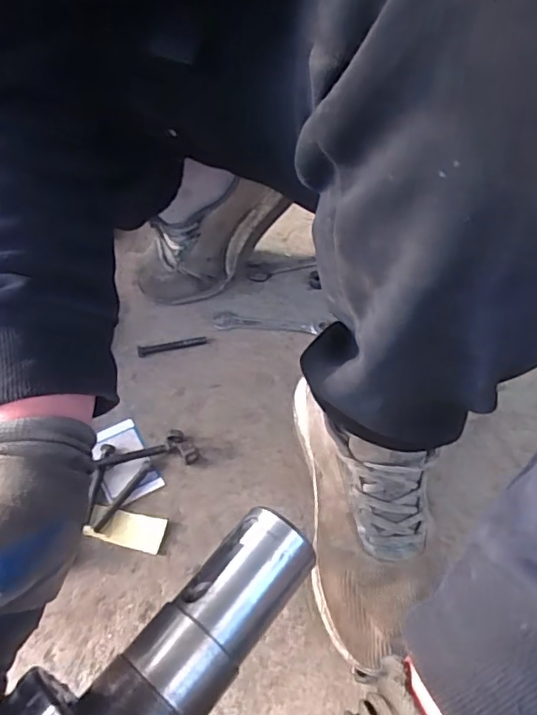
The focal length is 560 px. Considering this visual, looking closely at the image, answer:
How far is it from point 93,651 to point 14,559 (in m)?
0.294

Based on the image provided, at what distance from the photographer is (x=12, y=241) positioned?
0.311m

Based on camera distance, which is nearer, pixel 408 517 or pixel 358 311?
pixel 358 311

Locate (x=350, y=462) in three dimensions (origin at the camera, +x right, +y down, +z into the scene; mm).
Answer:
(68, 88, 473)

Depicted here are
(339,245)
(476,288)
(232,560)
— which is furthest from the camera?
(232,560)

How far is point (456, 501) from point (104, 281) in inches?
16.44

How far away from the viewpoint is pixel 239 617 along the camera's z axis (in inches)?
10.48

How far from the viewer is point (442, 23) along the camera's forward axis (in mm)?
157

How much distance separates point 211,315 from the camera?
28.69 inches

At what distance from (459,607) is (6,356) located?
0.250 metres

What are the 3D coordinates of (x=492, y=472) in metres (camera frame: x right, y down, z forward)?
(0.238, 0.123, 0.598)

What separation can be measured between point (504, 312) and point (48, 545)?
0.226 metres

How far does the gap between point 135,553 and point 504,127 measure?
0.486 meters

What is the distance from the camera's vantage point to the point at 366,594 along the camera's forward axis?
46.1 cm

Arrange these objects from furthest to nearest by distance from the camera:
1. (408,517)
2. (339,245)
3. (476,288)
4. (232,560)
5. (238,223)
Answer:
(238,223)
(408,517)
(232,560)
(339,245)
(476,288)

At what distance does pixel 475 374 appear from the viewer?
0.271m

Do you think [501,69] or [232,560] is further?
[232,560]

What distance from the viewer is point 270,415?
628 mm

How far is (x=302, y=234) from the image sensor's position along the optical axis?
0.827 m

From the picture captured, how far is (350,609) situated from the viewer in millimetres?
462

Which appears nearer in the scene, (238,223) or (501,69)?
(501,69)

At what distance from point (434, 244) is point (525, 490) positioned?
0.474ft

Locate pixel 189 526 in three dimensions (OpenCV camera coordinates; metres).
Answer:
(-0.078, 0.166, 0.551)
